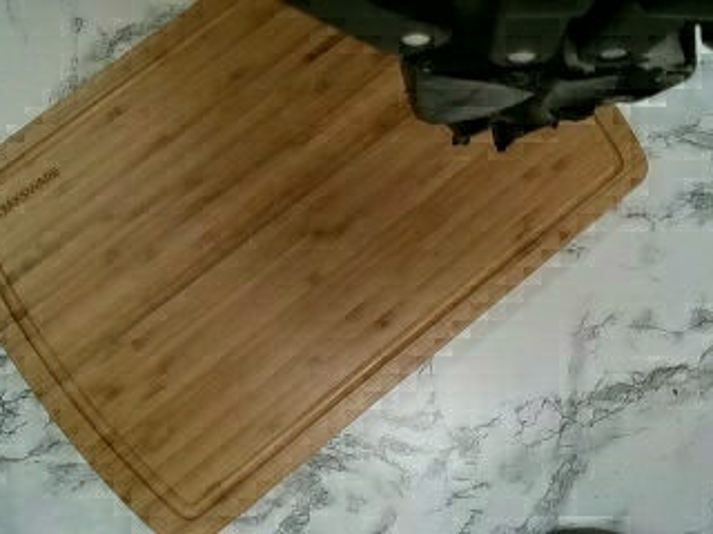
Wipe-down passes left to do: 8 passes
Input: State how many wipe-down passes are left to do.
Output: 8 passes
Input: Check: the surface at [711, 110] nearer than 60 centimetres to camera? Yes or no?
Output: yes
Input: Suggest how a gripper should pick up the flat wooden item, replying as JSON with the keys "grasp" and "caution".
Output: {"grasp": "Pinch it across its thin edge, with one finger above and one below, after lifting or sliding an edge clear of the surface.", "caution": "Keep it level and hold firmly, as it is wide and may tilt or twist."}
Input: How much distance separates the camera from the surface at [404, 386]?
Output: 45.5 centimetres
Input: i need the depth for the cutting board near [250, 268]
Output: 45.3 centimetres
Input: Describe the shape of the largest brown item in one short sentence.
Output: It is a flat, roughly rectangular slab with rounded corners.
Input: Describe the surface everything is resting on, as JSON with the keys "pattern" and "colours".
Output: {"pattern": "marble-like veins", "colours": ["white", "grey"]}
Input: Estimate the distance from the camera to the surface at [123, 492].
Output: 43.7 centimetres
